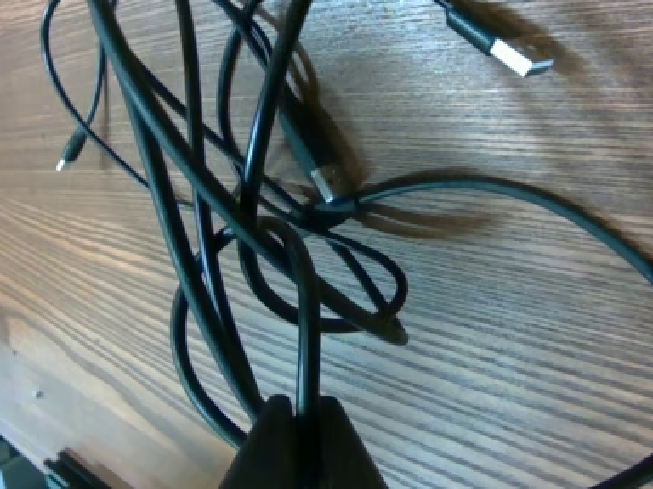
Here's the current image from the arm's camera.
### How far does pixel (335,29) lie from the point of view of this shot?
189mm

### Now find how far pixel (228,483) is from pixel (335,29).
162mm

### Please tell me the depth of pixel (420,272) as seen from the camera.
197mm

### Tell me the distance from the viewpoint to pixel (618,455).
172mm

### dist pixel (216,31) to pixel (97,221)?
161mm

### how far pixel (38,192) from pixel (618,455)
367mm

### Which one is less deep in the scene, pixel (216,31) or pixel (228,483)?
pixel (228,483)

